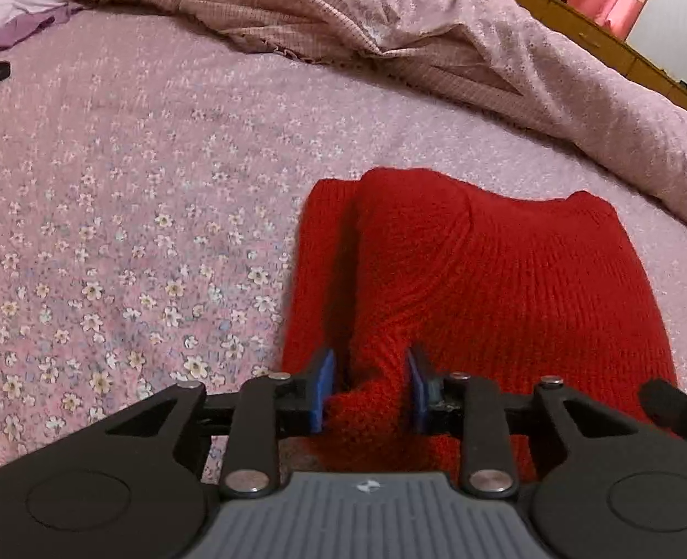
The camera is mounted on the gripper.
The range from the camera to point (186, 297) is 20.9cm.
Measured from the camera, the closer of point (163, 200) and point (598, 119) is point (163, 200).
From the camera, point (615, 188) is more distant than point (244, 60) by 11.3cm.
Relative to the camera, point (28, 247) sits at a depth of 18.8cm.
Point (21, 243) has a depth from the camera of 18.8cm.
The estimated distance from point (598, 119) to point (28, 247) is 70.6cm.
